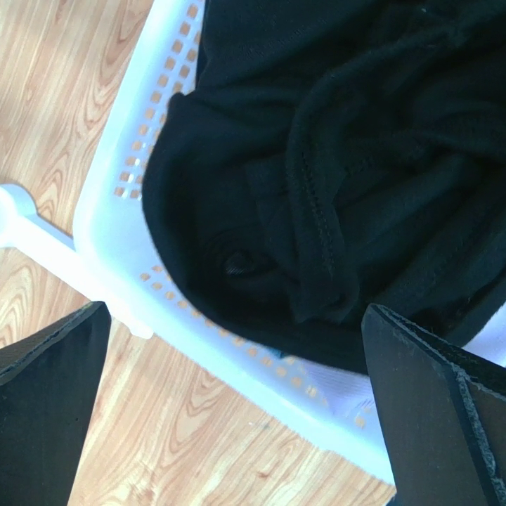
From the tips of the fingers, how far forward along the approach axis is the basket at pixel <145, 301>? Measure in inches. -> Something like 3.1 in.
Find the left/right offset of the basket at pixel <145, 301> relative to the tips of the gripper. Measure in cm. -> About 5.7 cm to the left.
